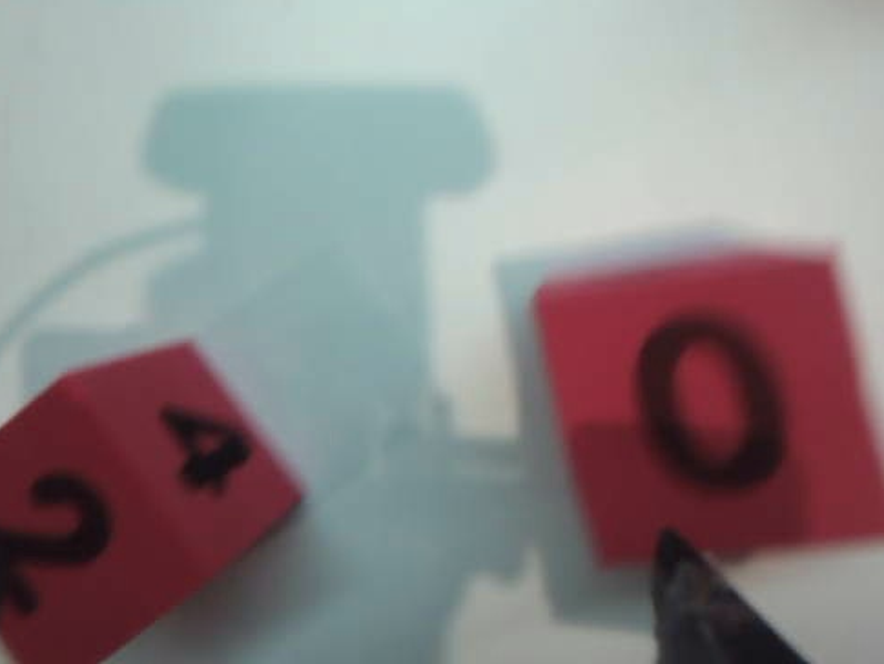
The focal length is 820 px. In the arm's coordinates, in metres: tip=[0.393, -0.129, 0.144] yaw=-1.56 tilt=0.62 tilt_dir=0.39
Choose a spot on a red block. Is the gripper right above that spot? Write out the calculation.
Red block: pixel (130, 480)
Where the gripper would land: (475, 416)
Offset right in the picture ≈ -0.059 m
Offset up in the picture ≈ -0.007 m
Picture right, in the arm's axes = (cos(yaw), sin(yaw)) = (cos(-1.56), sin(-1.56)) = (0.011, -1.000)
Picture up, in the arm's axes = (-sin(yaw), cos(yaw)) = (1.000, 0.011)
Move = offset right × picture right + offset up × picture up = -0.059 × (0.011, -1.000) + (-0.007) × (1.000, 0.011) = (-0.008, 0.059) m
Target = tip + move = (0.393, -0.129) + (-0.008, 0.059) = (0.385, -0.070) m
Length of the move = √((-0.008)² + 0.059²) = 0.060 m
Lined up (within 0.02 m)? 0.060 ≥ 0.02, so no
